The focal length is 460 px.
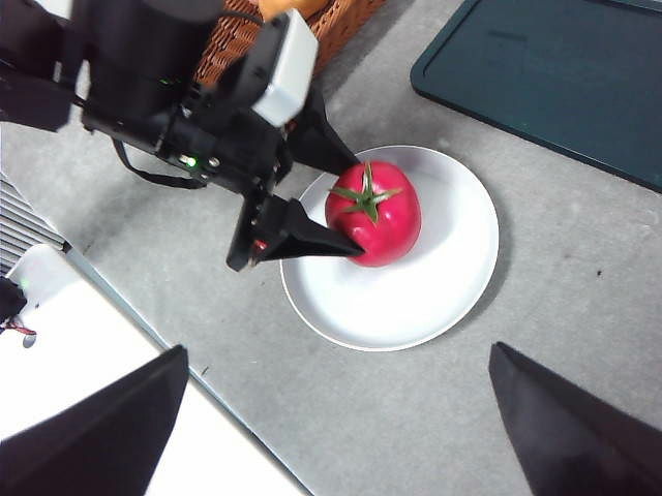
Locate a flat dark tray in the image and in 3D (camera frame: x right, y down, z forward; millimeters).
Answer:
[559, 72], at (190, -151, 406)

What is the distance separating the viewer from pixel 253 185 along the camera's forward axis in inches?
11.67

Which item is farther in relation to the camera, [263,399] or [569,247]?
[263,399]

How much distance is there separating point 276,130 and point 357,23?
0.268 metres

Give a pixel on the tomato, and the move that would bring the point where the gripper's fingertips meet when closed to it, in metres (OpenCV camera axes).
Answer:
(378,217), offset (0.027, -0.051, 0.211)

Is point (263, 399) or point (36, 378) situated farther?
point (36, 378)

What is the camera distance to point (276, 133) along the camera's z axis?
11.52 inches

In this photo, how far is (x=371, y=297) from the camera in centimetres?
38.5

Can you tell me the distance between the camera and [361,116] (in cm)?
46.5

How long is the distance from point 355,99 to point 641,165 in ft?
0.854

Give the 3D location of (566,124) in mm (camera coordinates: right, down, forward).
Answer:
(186, -100, 385)

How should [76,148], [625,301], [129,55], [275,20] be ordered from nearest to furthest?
1. [129,55]
2. [275,20]
3. [625,301]
4. [76,148]

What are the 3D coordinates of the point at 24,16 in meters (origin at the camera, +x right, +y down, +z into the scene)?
(-0.153, -0.113, 0.226)

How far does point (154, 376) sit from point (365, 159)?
1.145ft

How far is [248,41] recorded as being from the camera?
0.551 meters

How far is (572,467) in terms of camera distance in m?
0.086

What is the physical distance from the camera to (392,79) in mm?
469

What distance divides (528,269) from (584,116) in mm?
139

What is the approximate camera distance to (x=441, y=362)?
35.2cm

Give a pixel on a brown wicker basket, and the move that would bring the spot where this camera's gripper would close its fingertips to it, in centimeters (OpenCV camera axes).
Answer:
(331,21), offset (-0.8, -24.1, 31.6)

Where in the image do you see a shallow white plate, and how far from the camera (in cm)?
[434,289], 37.0 cm
